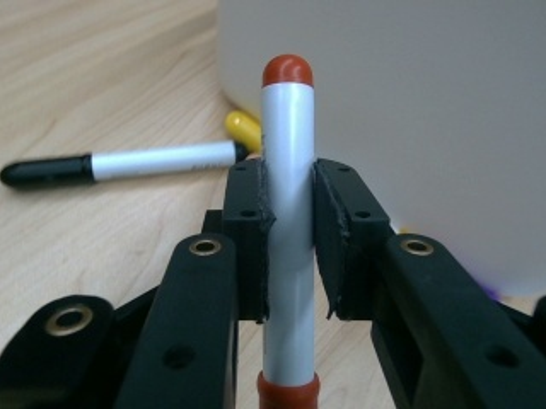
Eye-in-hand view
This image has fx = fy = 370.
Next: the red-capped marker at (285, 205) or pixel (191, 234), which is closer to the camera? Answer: The red-capped marker at (285, 205).
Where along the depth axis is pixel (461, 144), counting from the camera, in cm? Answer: 15.4 cm.
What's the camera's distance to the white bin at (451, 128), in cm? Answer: 15.3 cm.
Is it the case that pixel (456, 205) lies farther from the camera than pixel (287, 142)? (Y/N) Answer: Y.
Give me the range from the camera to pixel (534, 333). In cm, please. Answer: 6.5 cm.
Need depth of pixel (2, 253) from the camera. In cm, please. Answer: 18.3 cm.
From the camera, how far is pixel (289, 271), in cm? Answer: 10.8 cm.
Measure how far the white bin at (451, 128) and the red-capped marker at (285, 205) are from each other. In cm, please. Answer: 8.9 cm.
